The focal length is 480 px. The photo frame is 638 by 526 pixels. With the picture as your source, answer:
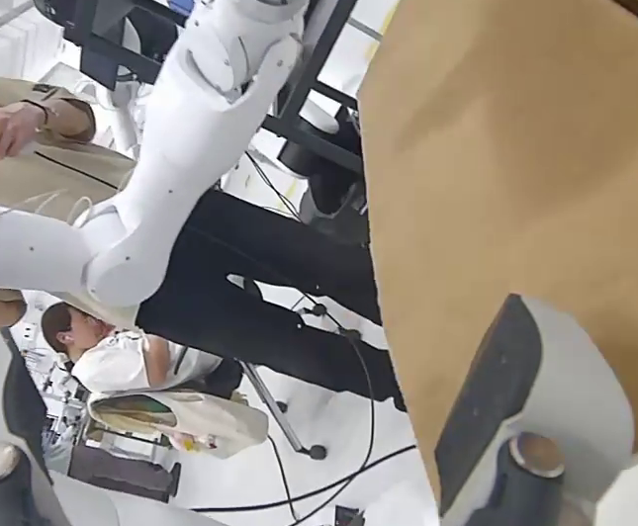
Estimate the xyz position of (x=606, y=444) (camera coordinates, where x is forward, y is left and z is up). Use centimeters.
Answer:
(7.8, -4.6, -2.9)

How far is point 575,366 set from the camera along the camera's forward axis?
0.082 meters

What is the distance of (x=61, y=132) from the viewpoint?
868 mm

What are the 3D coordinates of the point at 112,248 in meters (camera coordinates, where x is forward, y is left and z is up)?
(0.556, 0.250, 0.013)

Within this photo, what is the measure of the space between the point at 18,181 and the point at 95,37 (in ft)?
1.087

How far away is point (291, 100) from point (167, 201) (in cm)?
31.7

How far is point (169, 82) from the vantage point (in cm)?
47.5

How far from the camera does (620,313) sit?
0.337 feet

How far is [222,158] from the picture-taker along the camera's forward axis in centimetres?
51.7

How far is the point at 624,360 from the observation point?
99mm

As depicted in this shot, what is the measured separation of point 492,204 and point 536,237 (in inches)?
0.98

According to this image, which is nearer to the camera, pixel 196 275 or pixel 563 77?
pixel 563 77

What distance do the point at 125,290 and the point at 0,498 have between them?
568 mm

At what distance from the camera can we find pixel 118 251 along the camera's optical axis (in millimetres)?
559

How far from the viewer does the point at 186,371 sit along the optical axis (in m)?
1.340

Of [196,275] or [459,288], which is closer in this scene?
[459,288]

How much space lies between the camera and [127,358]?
124.5cm

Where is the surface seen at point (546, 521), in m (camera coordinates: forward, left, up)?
(0.069, -0.032, -0.037)

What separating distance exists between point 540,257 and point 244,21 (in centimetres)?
36.9
